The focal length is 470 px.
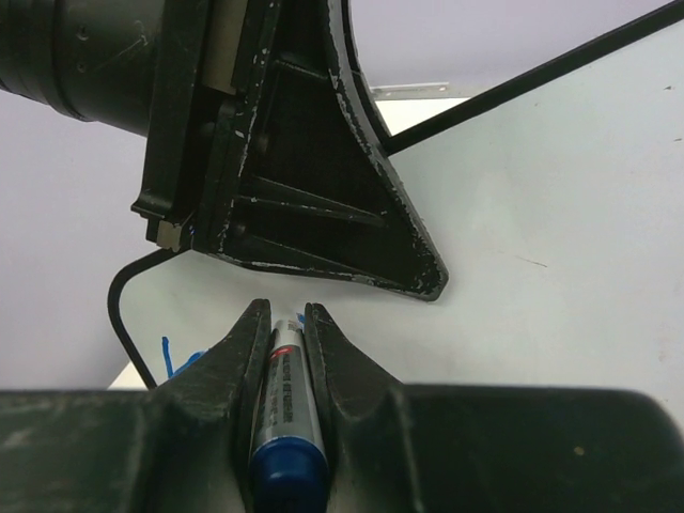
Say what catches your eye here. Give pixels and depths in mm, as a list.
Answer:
- blue marker [283,412]: 83 mm

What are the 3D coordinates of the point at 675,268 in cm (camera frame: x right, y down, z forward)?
(10.7, 0.4, 15.8)

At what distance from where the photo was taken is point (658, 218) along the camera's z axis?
0.509ft

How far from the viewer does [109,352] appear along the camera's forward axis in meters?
0.631

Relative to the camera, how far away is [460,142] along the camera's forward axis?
0.156m

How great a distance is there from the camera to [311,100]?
0.133 m

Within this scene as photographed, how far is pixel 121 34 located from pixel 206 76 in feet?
0.088

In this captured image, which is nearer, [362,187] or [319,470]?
[319,470]

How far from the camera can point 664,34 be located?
13.8 centimetres

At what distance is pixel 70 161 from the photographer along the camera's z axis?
54.4cm

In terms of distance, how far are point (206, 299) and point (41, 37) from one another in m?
0.109

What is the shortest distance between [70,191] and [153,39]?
52.1 centimetres

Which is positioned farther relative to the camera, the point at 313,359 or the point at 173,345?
the point at 173,345

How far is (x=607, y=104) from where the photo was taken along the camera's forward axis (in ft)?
0.481

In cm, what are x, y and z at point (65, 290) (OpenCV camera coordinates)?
(-36.0, 4.4, 57.0)

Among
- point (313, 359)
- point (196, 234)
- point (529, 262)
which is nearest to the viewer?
point (313, 359)

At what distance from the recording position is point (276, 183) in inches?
5.65
